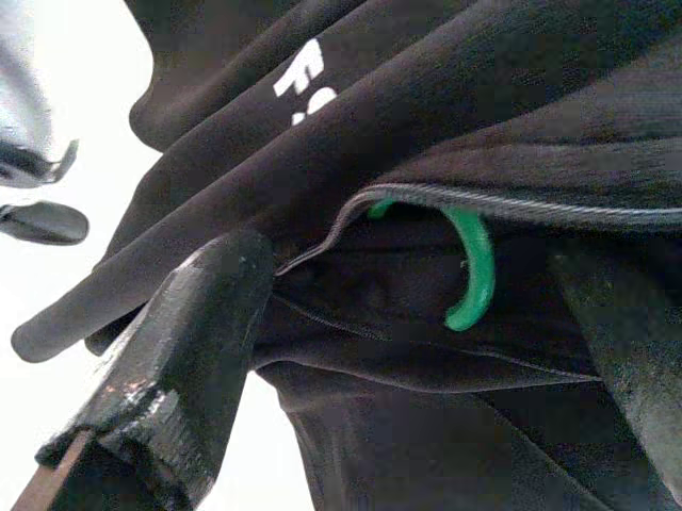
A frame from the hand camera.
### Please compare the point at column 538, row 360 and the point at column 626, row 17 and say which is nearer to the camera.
The point at column 626, row 17

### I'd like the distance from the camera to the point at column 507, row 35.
3.2 inches

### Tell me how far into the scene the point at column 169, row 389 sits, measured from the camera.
2.5 inches

